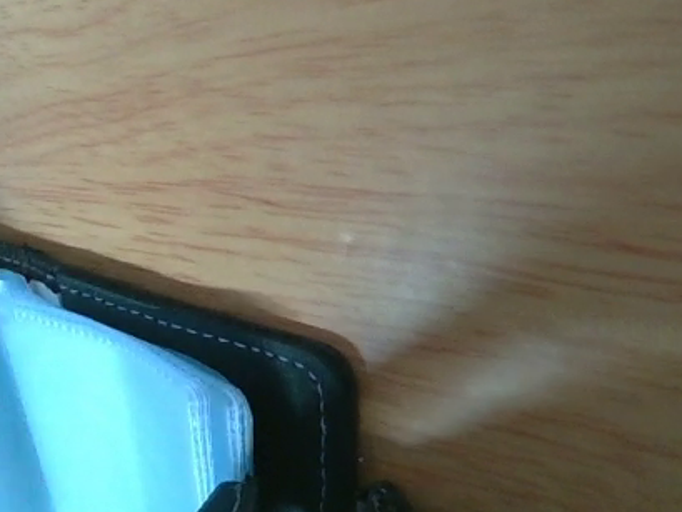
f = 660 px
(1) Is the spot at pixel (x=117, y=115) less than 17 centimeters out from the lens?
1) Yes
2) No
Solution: 1) Yes
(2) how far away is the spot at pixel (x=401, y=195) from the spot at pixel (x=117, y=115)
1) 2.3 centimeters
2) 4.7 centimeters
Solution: 2) 4.7 centimeters
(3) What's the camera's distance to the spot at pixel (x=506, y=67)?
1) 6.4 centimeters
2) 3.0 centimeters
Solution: 1) 6.4 centimeters
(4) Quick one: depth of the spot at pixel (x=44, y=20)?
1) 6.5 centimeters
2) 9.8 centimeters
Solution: 2) 9.8 centimeters
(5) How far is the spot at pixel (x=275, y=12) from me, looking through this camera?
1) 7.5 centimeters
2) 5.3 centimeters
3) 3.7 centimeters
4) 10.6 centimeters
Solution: 1) 7.5 centimeters
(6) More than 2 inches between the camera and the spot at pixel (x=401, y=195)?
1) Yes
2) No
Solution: 1) Yes
